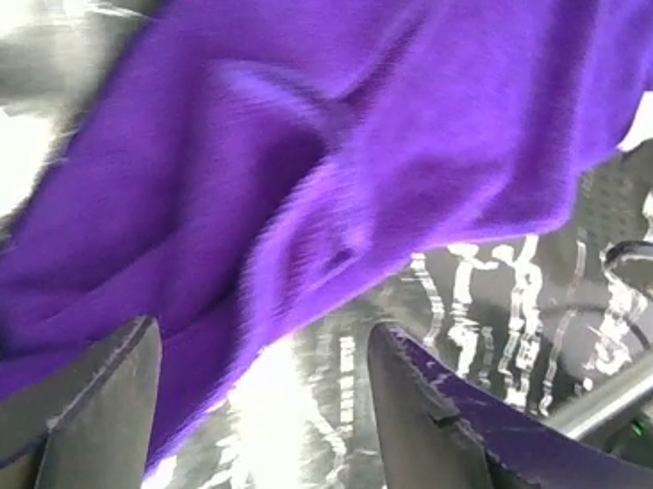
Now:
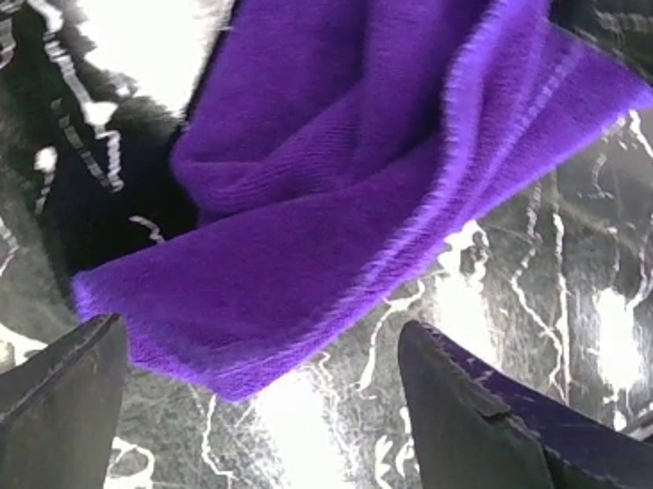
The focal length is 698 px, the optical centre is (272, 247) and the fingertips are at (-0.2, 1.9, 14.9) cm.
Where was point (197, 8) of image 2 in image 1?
[31, 137]
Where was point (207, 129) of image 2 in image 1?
[20, 261]
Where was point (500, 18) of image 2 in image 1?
[298, 208]
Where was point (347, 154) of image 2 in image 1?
[156, 308]
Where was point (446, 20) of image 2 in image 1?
[256, 196]
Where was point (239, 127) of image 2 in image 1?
[58, 262]
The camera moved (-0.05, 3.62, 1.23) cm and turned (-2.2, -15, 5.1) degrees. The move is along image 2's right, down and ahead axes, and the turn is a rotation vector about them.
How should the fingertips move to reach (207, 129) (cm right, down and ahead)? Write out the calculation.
In image 1: (20, 261)
Lens distortion: small
With the camera's turn undone = (20, 261) rotated by (2.2, 15, -5.1) degrees = (214, 247)
Disparity in y = 247 − 129 = 118 px
Pixels from centre = 247 − 247 = 0 px
Depth = (focal length × move down − pixels from centre × move ahead) ÷ disparity = (698 × 3.62 − 0 × 1.23) ÷ 118 = (2526.76 − 0) ÷ 118 = 2526.76 ÷ 118 = 21.4 cm
Right of the camera = (x − centre x) × depth ÷ focal length = (207 − 272) × 21.4 ÷ 698 = -2.0 cm
Down from the camera = (y − centre y) × depth ÷ focal length = (129 − 247) × 21.4 ÷ 698 = -3.6 cm
From the fingertips = (right, down, depth) − fingertips = (-2.0, -3.6, 21.4) − (-0.2, 1.9, 14.9) = (-1.8, -5.5, 6.5) cm
Between the fingers? no
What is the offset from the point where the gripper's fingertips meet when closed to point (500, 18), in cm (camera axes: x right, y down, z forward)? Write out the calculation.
In image 1: (298, 208)
Lens distortion: small
With the camera's turn undone = (298, 208) rotated by (2.2, 15, -5.1) degrees = (482, 168)
Disparity in y = 168 − 18 = 150 px
Pixels from centre = 168 − 247 = -79 px
Depth = (focal length × move down − pixels from centre × move ahead) ÷ disparity = (698 × 3.62 − (-79) × 1.23) ÷ 150 = (2526.76 − (-97.17)) ÷ 150 = 2623.93 ÷ 150 = 17.5 cm
Right of the camera = (x − centre x) × depth ÷ focal length = (500 − 272) × 17.5 ÷ 698 = 5.7 cm
Down from the camera = (y − centre y) × depth ÷ focal length = (18 − 247) × 17.5 ÷ 698 = -5.7 cm
From the fingertips = (right, down, depth) − fingertips = (5.7, -5.7, 17.5) − (-0.2, 1.9, 14.9) = (5.9, -7.6, 2.6) cm
Between the fingers? no
